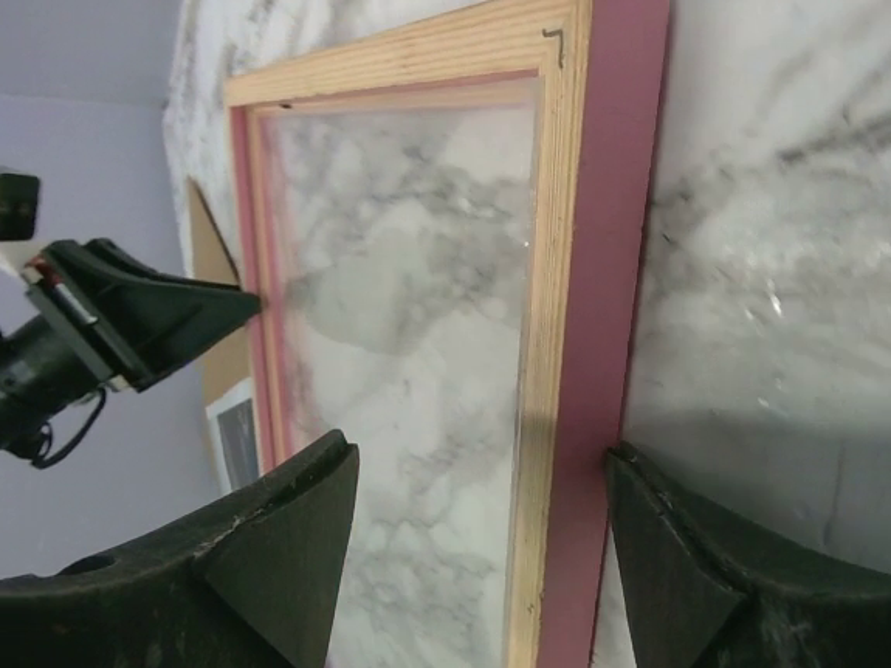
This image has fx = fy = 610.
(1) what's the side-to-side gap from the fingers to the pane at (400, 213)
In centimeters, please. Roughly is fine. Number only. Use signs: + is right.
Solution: -3
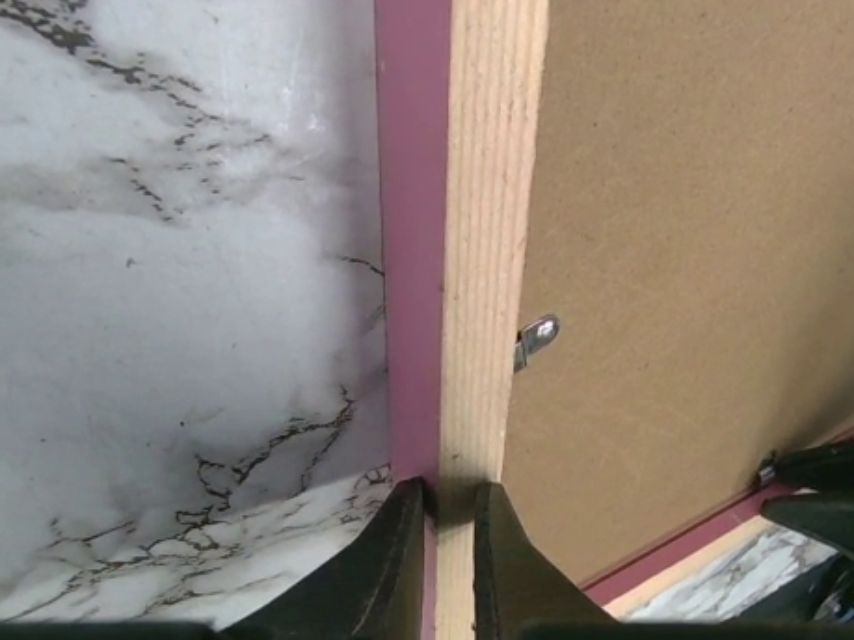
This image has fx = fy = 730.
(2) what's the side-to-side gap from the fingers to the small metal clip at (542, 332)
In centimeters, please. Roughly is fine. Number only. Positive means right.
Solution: 2
